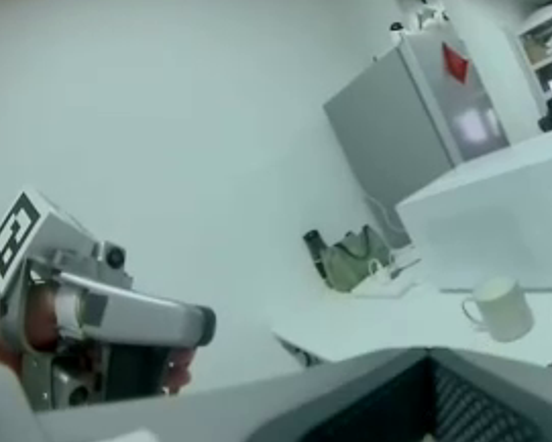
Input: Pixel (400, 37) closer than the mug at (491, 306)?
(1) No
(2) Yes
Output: 1
